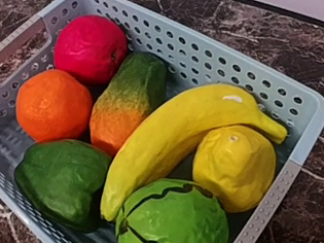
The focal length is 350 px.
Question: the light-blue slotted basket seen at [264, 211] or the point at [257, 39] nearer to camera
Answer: Between the light-blue slotted basket seen at [264, 211] and the point at [257, 39], the one that comes first in depth is the light-blue slotted basket seen at [264, 211].

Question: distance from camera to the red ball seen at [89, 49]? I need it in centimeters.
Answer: From where the picture was taken, the red ball seen at [89, 49] is about 33.2 cm away.

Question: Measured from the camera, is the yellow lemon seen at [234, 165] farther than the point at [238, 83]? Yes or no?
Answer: no

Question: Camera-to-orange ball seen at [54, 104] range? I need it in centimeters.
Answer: The camera's distance to the orange ball seen at [54, 104] comes out to 30.1 cm.

